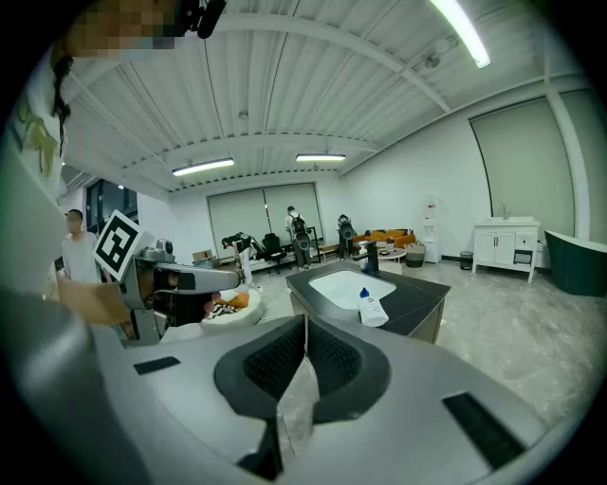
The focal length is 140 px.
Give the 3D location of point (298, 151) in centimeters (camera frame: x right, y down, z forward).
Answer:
(-20.8, -236.8, 322.1)

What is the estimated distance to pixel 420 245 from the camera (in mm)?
2411

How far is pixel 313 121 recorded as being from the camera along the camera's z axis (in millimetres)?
2214

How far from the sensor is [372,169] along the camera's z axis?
3741 mm

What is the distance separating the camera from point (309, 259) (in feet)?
12.548

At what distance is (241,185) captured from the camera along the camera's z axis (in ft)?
13.139

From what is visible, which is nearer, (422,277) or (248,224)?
(422,277)

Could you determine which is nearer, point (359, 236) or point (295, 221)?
point (295, 221)

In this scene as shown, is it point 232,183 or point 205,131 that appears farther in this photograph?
point 232,183

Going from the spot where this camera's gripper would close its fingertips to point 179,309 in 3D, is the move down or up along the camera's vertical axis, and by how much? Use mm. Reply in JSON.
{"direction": "down", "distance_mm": 37}

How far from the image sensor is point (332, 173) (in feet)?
16.281

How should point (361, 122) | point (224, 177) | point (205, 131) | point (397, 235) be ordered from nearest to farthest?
point (205, 131), point (361, 122), point (397, 235), point (224, 177)

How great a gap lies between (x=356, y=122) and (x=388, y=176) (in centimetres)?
167.7

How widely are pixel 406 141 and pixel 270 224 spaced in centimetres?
438.0

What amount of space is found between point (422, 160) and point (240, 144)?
3774 mm

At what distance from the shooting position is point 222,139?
2094mm

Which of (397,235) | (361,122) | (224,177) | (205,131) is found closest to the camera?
(205,131)

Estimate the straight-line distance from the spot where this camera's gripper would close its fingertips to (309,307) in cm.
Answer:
53.6

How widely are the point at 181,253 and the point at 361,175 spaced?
6083mm

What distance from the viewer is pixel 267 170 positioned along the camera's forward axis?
403.7cm

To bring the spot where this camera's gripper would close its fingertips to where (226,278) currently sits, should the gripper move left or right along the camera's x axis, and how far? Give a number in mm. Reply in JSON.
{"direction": "left", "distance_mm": 97}

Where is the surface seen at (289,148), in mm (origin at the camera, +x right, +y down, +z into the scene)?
(-399, -2306, 3014)

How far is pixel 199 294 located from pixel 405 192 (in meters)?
4.035

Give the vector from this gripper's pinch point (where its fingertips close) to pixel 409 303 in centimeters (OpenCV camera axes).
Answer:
(38.8, 16.4, 33.7)

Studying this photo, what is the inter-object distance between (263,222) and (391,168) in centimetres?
399.4

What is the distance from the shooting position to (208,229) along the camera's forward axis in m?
3.763

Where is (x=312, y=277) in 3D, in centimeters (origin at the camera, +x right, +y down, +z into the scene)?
(4.0, 21.3, 93.7)
